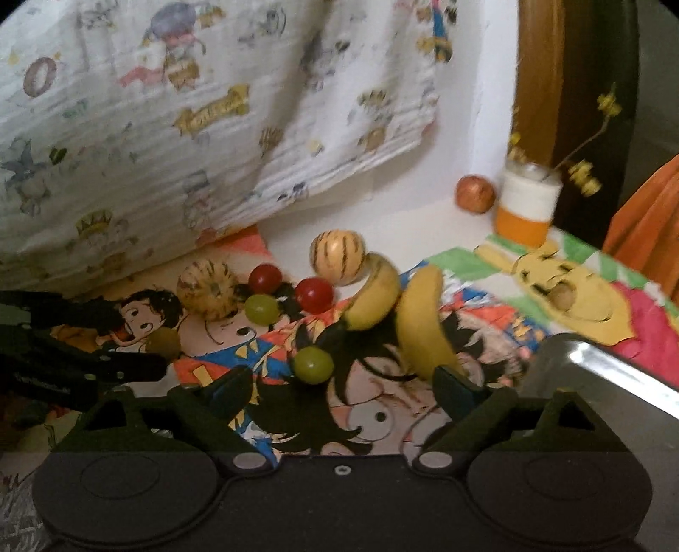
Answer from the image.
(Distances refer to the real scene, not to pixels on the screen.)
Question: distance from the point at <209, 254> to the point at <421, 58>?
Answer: I'd say 34.3 centimeters.

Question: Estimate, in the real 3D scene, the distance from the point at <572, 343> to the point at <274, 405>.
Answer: Around 23.3 centimeters.

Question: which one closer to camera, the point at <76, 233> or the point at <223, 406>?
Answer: Going with the point at <223, 406>.

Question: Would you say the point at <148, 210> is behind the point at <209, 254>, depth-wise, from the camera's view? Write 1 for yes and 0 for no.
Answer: 0

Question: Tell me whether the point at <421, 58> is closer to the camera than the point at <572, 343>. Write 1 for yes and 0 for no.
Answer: 0

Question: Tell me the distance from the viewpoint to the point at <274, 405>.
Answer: I'd say 19.0 centimeters.

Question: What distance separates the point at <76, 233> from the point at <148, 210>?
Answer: The distance is about 7.5 centimeters.

